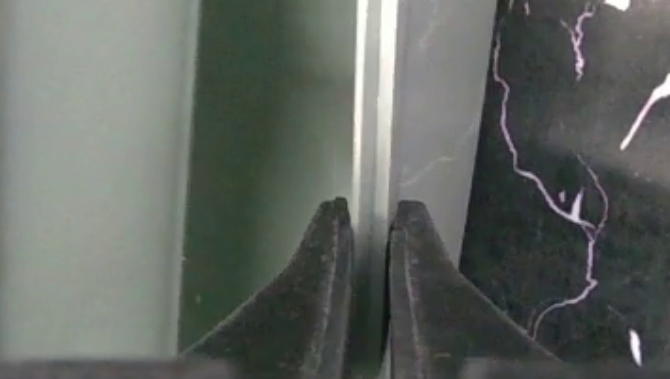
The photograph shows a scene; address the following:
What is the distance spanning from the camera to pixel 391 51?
12.4cm

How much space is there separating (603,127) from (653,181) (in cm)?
1.9

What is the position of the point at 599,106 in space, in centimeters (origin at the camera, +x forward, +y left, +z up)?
(21.3, -7.0, 2.2)

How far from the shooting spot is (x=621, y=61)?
0.678ft

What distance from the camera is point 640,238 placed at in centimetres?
21.7

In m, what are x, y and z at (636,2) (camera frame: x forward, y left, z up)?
(0.201, -0.077, 0.047)

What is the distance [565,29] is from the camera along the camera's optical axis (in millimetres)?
212

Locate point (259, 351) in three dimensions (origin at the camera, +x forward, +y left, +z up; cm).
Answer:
(8.2, 0.7, -1.6)

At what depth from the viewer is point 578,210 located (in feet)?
0.734

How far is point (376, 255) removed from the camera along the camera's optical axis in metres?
0.125

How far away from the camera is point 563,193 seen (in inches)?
8.84

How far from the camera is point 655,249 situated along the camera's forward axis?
0.708 feet

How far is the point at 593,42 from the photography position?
0.209m
